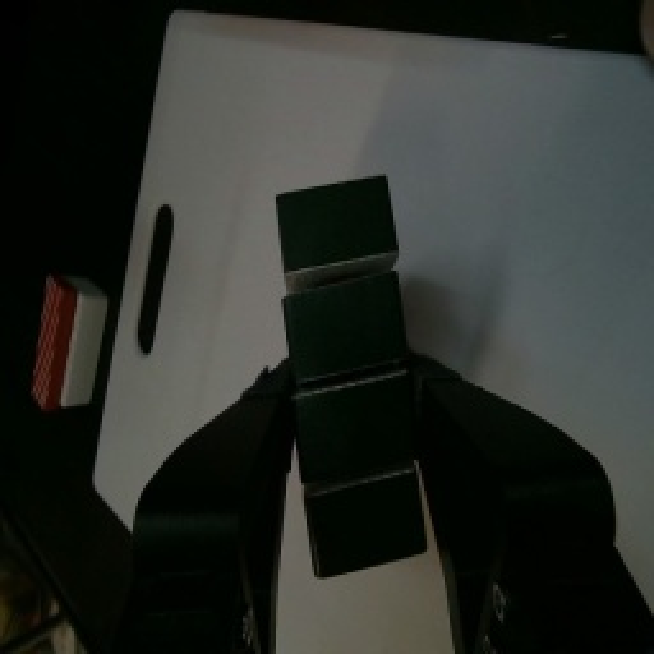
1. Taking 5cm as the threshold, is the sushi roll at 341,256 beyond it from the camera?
yep
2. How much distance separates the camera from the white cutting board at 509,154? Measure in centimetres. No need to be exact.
17cm
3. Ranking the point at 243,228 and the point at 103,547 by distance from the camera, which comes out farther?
the point at 103,547
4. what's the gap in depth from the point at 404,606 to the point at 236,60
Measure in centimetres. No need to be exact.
7cm
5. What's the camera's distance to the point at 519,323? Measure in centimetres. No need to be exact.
17cm
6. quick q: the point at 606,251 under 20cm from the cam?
yep
